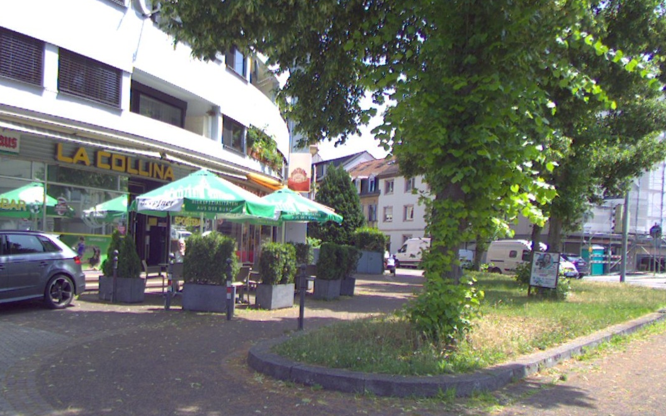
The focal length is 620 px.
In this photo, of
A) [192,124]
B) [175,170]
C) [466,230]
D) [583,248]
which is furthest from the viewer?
[583,248]

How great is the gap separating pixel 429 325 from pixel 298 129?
5120 millimetres

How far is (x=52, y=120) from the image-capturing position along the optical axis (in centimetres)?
1272

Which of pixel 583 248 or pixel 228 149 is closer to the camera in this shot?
pixel 228 149

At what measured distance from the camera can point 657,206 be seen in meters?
52.6

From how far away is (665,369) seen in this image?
815 centimetres

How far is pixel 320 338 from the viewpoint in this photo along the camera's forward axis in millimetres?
7402

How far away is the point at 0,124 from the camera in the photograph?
38.2ft

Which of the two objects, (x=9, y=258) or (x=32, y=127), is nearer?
(x=9, y=258)

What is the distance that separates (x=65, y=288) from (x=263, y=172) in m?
14.9

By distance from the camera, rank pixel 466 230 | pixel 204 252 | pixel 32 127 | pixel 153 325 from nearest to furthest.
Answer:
pixel 466 230 < pixel 153 325 < pixel 204 252 < pixel 32 127

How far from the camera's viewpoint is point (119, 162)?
15.9m

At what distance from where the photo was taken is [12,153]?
1296 centimetres

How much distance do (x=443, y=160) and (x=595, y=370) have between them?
9.75 feet

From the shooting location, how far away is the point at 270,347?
702cm

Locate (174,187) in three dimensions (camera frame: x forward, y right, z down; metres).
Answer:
(12.78, -3.31, -0.42)

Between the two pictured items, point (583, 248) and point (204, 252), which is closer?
point (204, 252)

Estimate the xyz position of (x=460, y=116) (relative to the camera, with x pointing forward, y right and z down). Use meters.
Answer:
(8.24, 1.53, -1.08)

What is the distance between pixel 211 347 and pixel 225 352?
12.7 inches

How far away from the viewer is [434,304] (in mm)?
7727

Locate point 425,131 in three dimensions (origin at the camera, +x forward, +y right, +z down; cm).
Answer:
(810, 110, -90)

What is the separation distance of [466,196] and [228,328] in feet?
12.9

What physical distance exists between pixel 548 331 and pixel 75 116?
1126 centimetres
